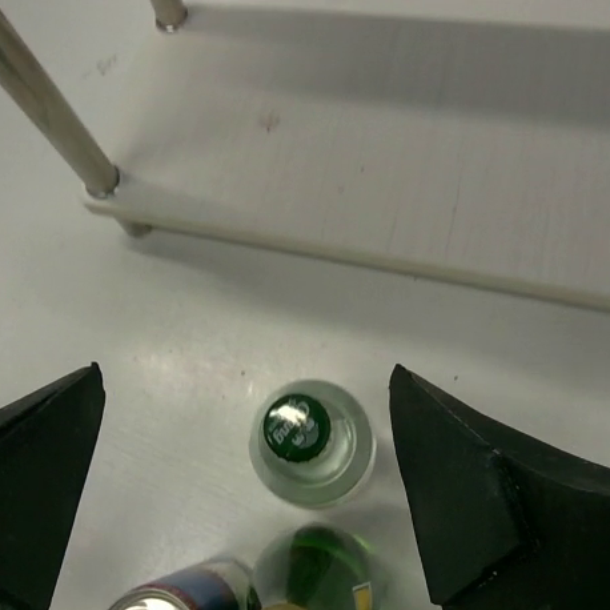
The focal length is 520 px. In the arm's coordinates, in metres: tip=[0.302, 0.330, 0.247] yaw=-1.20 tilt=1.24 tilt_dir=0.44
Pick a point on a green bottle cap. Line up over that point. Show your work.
Green bottle cap: pixel (297, 425)
Where the gripper would land: (282, 418)
Error right in the picture ≈ 0.007 m
Error up in the picture ≈ -0.003 m
Picture right, in the arm's axes = (cos(yaw), sin(yaw)) = (cos(-1.20), sin(-1.20)) = (0.362, -0.932)
Picture up, in the arm's axes = (-sin(yaw), cos(yaw)) = (0.932, 0.362)
Move = error right * picture right + error up * picture up = 0.007 * (0.362, -0.932) + (-0.003) * (0.932, 0.362) = (0.000, -0.008) m
Goal = tip + move = (0.302, 0.330) + (0.000, -0.008) = (0.302, 0.322) m
Distance to move = sqrt(0.000^2 + (-0.008)^2) = 0.008 m
Lined up before moving (within 0.02 m)? 0.008 < 0.02, so yes
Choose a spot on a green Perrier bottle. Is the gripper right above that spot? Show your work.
Green Perrier bottle: pixel (318, 586)
Where the gripper would land: (282, 418)
Error right in the picture ≈ 0.009 m
Error up in the picture ≈ -0.062 m
Picture right, in the arm's axes = (cos(yaw), sin(yaw)) = (cos(-1.20), sin(-1.20)) = (0.362, -0.932)
Picture up, in the arm's axes = (-sin(yaw), cos(yaw)) = (0.932, 0.362)
Move = error right * picture right + error up * picture up = 0.009 * (0.362, -0.932) + (-0.062) * (0.932, 0.362) = (-0.055, -0.031) m
Goal = tip + move = (0.302, 0.330) + (-0.055, -0.031) = (0.247, 0.299) m
Distance to move = sqrt((-0.055)^2 + (-0.031)^2) = 0.063 m
Lined up (within 0.02 m)? 0.063 >= 0.02, so no
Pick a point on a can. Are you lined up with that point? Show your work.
Can: pixel (200, 602)
Where the gripper would land: (282, 418)
Error right in the picture ≈ -0.047 m
Error up in the picture ≈ -0.073 m
Picture right, in the arm's axes = (cos(yaw), sin(yaw)) = (cos(-1.20), sin(-1.20)) = (0.362, -0.932)
Picture up, in the arm's axes = (-sin(yaw), cos(yaw)) = (0.932, 0.362)
Move = error right * picture right + error up * picture up = -0.047 * (0.362, -0.932) + (-0.073) * (0.932, 0.362) = (-0.085, 0.017) m
Goal = tip + move = (0.302, 0.330) + (-0.085, 0.017) = (0.217, 0.347) m
Distance to move = sqrt((-0.085)^2 + 0.017^2) = 0.087 m
Lined up (within 0.02 m)? 0.087 >= 0.02, so no
